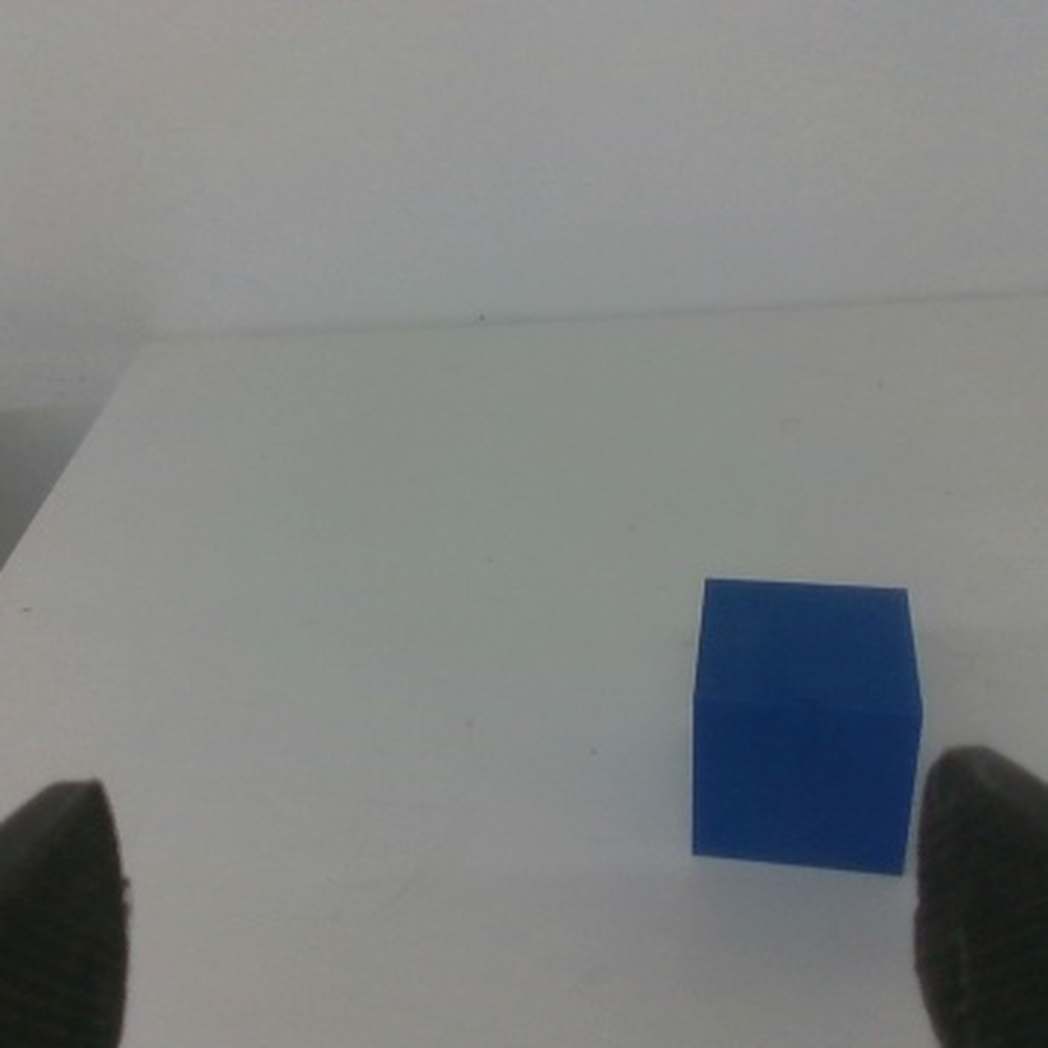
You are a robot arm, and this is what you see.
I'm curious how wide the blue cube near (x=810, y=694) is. around 50mm
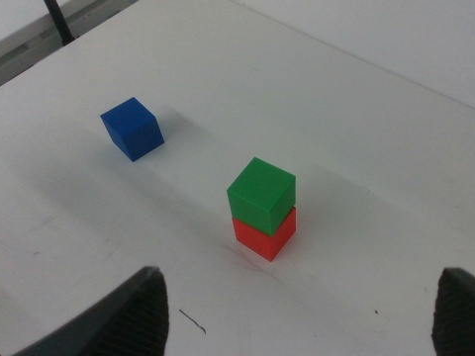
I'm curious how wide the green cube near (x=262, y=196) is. around 66mm
